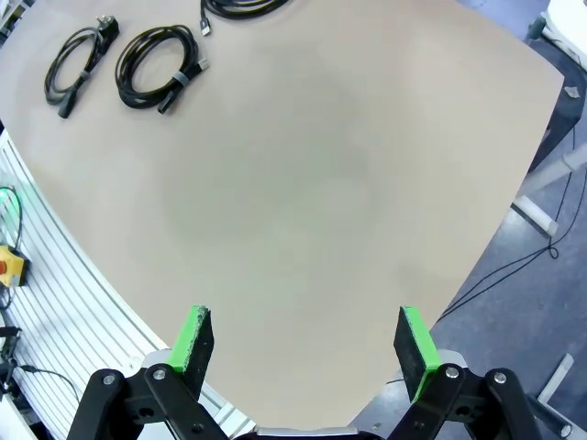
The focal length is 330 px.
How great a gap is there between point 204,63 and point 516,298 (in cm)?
131.8

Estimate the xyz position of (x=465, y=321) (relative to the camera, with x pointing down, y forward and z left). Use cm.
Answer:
(36.0, 111.8, -65.4)

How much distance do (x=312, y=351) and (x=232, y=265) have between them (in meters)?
0.13

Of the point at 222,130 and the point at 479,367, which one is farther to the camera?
the point at 479,367

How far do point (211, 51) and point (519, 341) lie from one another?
140.5 cm

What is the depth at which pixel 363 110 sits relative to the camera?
35.5cm

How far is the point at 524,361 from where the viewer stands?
1.04 m

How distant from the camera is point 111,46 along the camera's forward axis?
44.7 centimetres

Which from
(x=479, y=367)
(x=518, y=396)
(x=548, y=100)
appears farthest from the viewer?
(x=479, y=367)

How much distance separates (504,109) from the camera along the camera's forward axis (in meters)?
0.33

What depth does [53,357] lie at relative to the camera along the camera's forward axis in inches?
22.08

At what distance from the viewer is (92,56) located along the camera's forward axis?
17.01 inches

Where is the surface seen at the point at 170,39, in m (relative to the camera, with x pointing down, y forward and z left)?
(-0.285, 0.421, 0.189)

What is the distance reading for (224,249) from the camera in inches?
14.27

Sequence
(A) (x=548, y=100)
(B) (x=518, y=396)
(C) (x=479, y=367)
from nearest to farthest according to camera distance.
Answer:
1. (B) (x=518, y=396)
2. (A) (x=548, y=100)
3. (C) (x=479, y=367)

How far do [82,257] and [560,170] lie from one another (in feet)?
4.07

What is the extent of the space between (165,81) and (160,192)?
0.17 m

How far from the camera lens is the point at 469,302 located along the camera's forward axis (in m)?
1.12

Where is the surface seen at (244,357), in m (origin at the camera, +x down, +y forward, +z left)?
(0.143, 0.344, 0.056)

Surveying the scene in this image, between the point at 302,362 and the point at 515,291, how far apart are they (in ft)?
3.80

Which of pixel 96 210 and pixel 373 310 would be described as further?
pixel 96 210

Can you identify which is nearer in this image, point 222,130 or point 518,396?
point 518,396

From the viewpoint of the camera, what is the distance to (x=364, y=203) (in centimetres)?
34.2
